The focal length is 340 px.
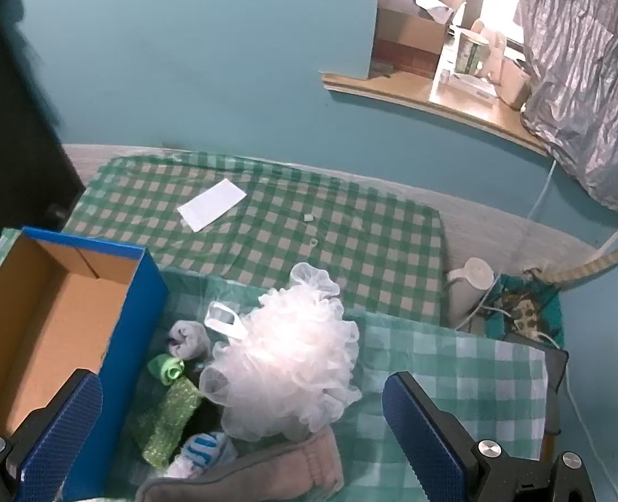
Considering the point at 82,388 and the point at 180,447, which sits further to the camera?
the point at 180,447

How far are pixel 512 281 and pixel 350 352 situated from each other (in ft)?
3.757

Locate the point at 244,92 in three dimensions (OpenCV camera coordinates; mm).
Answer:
(-154, -428, 841)

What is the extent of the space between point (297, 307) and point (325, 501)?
233 millimetres

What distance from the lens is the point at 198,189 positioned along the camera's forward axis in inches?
40.15

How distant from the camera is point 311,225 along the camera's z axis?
971mm

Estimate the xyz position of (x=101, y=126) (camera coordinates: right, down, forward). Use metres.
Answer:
(-0.701, -0.457, 0.988)

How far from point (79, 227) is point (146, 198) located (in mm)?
239

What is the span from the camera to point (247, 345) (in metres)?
0.327

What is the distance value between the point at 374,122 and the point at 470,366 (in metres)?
0.653

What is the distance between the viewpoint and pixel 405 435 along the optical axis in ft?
0.310

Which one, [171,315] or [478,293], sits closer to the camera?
[171,315]

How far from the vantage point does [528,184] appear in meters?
0.871

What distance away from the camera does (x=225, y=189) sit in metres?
1.015

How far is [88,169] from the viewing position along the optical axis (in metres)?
1.177

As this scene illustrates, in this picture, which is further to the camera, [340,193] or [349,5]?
[340,193]

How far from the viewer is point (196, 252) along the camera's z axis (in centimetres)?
89.1

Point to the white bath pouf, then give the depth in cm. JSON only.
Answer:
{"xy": [290, 358], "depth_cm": 31.1}
